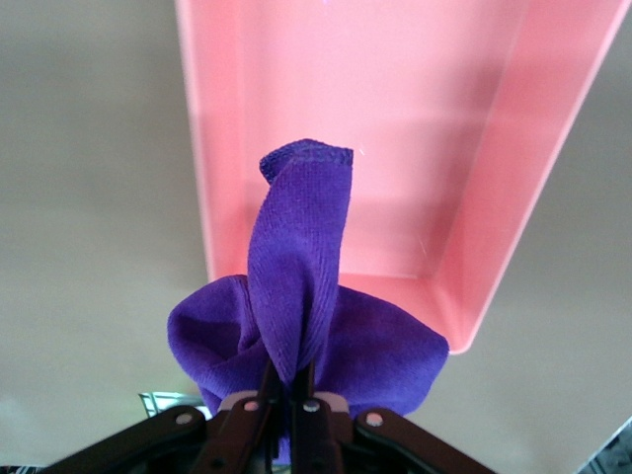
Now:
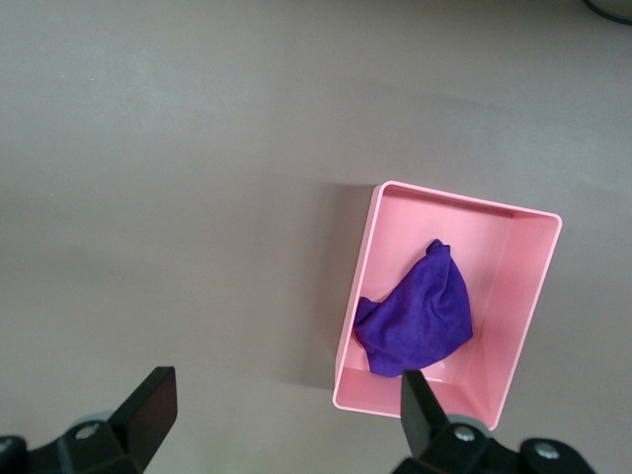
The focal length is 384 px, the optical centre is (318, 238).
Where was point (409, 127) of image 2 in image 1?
out of view
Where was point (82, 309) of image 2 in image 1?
out of view
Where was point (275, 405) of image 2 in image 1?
hidden
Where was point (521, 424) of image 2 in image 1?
[517, 316]
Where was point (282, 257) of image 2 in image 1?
[111, 114]
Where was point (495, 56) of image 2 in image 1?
out of view
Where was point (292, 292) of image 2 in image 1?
[149, 170]
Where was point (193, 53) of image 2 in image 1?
out of view
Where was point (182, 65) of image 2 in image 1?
out of view
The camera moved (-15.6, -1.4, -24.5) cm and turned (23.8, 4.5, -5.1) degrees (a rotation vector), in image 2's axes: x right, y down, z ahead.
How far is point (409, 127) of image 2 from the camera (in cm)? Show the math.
Match in image 1: out of view, so can't triangulate
Estimated depth ≈ 55.9 cm
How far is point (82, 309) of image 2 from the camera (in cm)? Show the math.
Match in image 1: out of view, so can't triangulate
Estimated depth ≈ 60.2 cm
